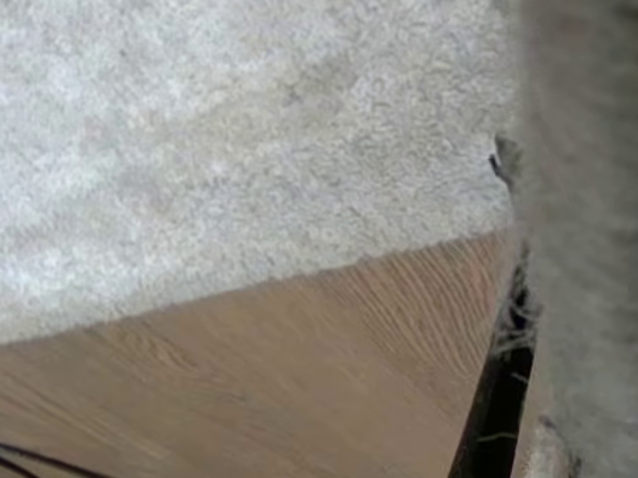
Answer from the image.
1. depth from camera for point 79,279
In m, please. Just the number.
0.591
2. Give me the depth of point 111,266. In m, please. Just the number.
0.571
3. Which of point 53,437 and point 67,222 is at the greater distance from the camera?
point 53,437
